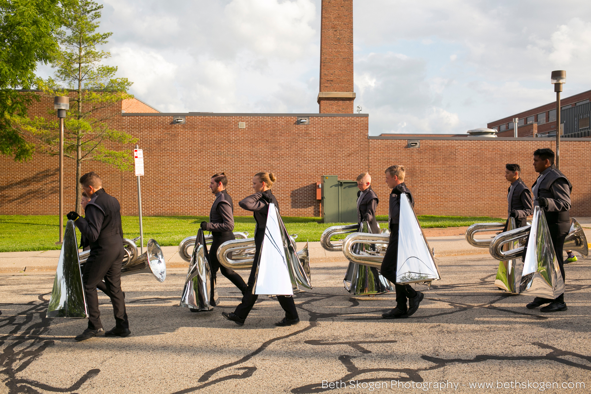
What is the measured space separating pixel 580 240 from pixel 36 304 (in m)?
7.81

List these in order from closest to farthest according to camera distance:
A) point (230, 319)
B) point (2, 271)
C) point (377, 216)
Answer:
point (230, 319) → point (2, 271) → point (377, 216)

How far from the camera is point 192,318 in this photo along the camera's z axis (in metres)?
5.50

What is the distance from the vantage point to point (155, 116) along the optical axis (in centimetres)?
2109

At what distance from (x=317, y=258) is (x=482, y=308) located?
15.8ft

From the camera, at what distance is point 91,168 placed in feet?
67.7

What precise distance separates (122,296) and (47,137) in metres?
15.7

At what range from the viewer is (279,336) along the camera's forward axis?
4730 mm

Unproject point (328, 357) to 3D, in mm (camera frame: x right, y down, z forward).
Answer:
(303, 1495, 4043)

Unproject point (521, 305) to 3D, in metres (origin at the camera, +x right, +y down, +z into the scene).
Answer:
(2.99, 1.43, 5.76)

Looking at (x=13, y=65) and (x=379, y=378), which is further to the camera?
(x=13, y=65)

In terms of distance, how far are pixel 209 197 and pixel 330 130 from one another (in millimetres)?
6651

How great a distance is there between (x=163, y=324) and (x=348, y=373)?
2.57 m

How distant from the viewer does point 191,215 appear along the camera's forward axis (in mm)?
21031

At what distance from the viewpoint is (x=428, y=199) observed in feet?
70.3

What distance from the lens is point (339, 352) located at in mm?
4188

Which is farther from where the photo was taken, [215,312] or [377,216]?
[377,216]

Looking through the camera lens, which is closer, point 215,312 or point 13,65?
point 215,312

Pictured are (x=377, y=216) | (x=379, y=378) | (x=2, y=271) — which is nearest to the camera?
(x=379, y=378)

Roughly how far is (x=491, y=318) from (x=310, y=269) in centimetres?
430

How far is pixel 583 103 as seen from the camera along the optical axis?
131 ft

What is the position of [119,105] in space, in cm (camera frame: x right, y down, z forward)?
(-851, -444, 2102)

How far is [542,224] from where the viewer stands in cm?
525
